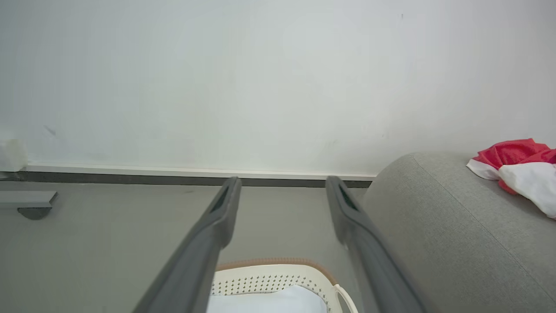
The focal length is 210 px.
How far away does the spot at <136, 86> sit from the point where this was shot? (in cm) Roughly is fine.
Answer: 53cm
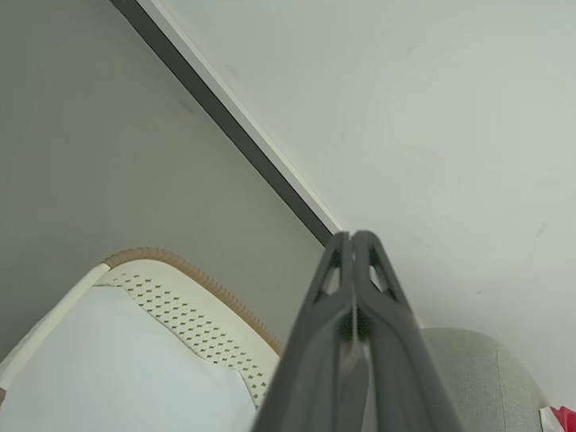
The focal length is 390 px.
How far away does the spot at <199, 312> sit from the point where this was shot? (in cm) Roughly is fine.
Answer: 48cm
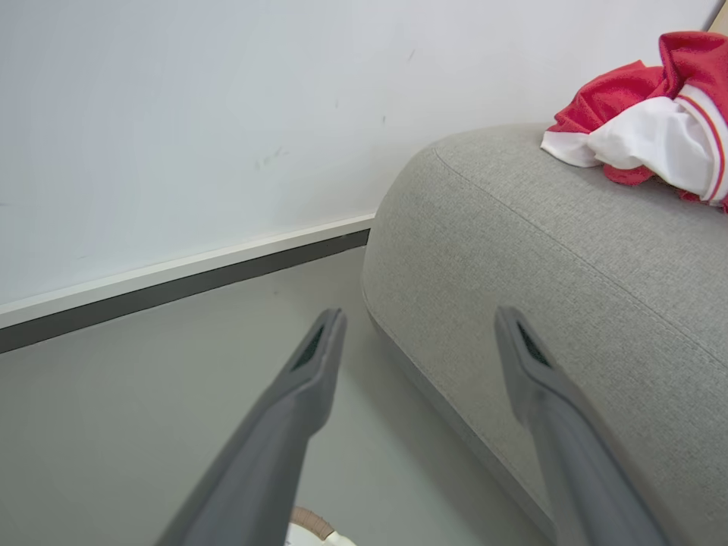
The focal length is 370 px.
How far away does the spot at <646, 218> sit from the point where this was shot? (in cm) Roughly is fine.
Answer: 29cm
